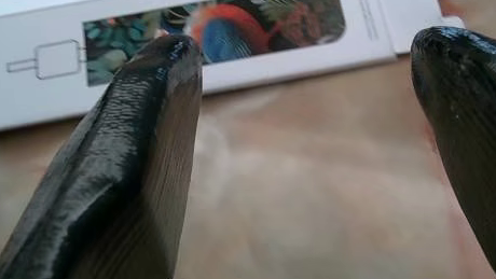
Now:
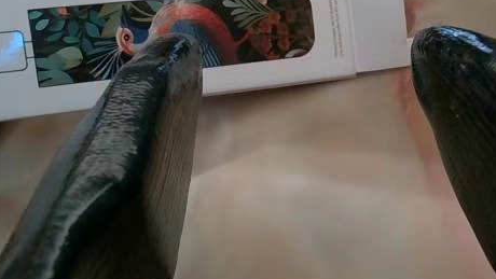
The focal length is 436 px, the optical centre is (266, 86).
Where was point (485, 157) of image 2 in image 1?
on the gripper
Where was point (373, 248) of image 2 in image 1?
out of view
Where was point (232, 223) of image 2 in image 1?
out of view
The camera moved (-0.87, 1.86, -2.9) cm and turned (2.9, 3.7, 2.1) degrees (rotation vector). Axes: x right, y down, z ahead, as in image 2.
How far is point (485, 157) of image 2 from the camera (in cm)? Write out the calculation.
In image 1: it moves with the camera, so can't triangulate
Depth by eye: about 7.1 cm
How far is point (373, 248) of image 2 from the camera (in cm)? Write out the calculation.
In image 1: out of view, so can't triangulate
Depth by eye: about 13.0 cm
